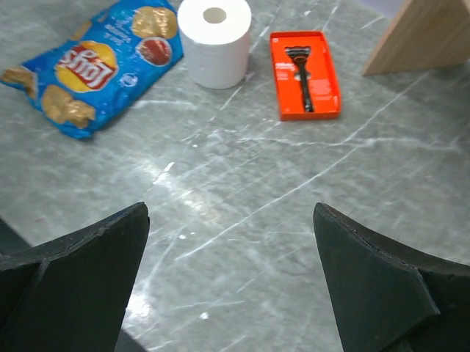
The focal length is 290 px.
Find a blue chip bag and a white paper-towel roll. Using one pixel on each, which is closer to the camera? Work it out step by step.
Blue chip bag: at (84, 81), depth ≈ 45.9 cm
White paper-towel roll: at (214, 26), depth ≈ 41.1 cm
Comparison: 41.1 < 45.9
Closer to the camera: white paper-towel roll
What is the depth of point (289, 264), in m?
0.396
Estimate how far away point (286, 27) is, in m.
0.549
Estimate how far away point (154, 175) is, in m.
0.436
